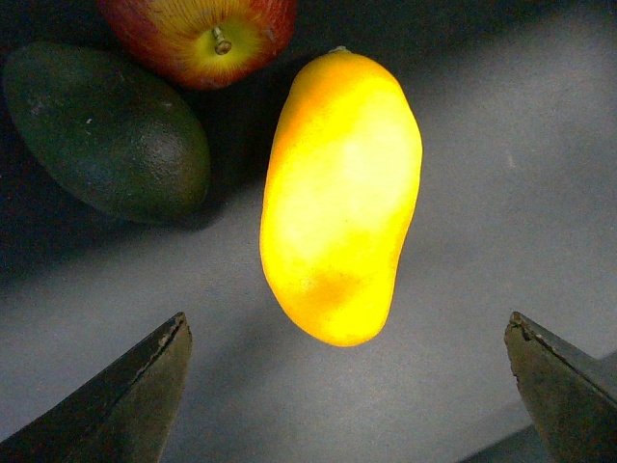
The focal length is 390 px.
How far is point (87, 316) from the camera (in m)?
0.183
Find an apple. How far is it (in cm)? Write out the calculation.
Position in the image: (198, 34)
Opposite edges: (122, 44), (286, 44)
Size in the image = 286 - 122 = 164 px
Actual size ≈ 6.3 cm
Distance = focal length × actual size / size in the image = 390 × 6.3 / 164 = 15.0 cm
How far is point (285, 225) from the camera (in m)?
0.142
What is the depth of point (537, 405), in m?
0.087
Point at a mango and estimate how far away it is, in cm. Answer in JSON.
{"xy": [340, 192], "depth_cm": 13.5}
